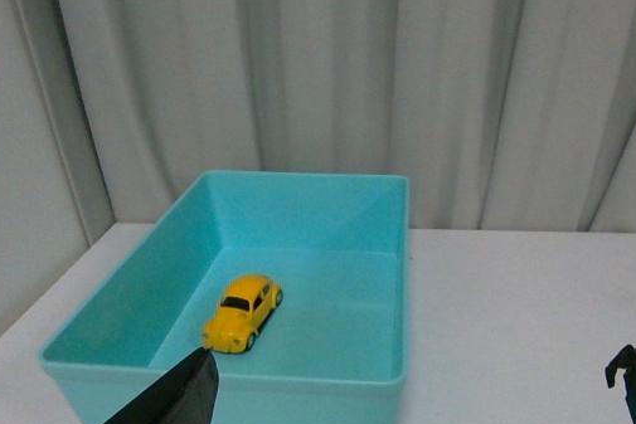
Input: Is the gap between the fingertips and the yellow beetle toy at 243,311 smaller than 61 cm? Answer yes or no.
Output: yes
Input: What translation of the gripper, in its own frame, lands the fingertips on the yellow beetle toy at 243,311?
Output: left by 11.5 cm, then down by 19.9 cm, then forward by 27.4 cm
